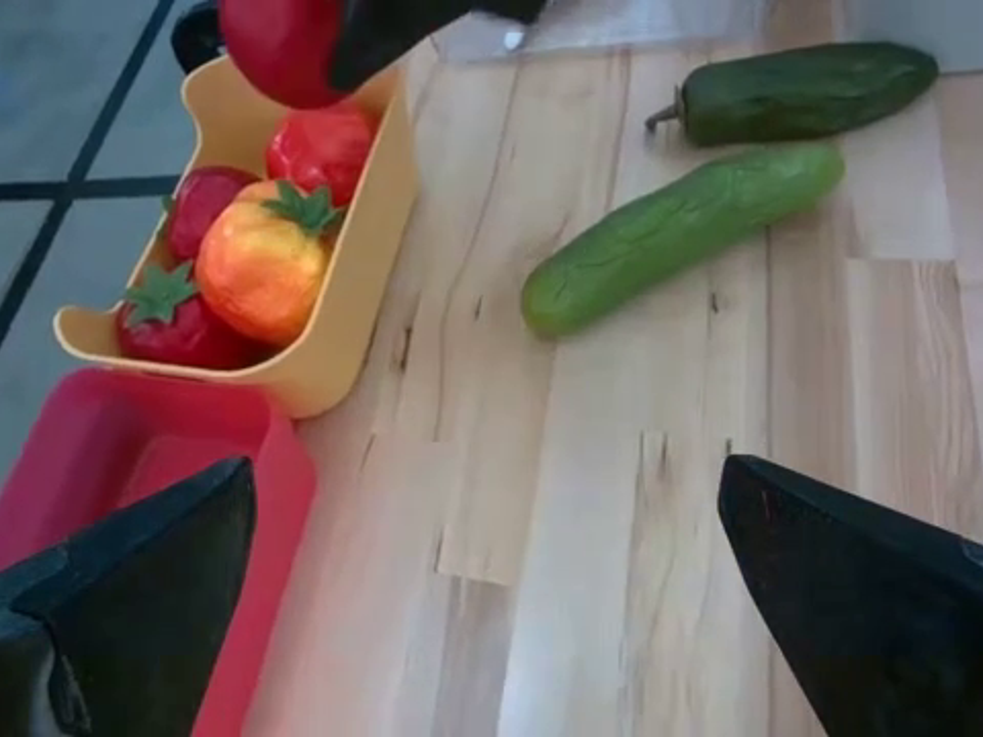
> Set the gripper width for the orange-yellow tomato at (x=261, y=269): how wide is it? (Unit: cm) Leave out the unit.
5.7
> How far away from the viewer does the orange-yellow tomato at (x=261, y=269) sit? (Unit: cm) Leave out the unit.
29.5
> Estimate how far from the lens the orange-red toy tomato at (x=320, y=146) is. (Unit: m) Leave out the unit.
0.355
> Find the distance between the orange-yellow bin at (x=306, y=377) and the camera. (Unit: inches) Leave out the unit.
11.9
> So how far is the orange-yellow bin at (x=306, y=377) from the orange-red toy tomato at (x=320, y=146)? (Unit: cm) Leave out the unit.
13.5
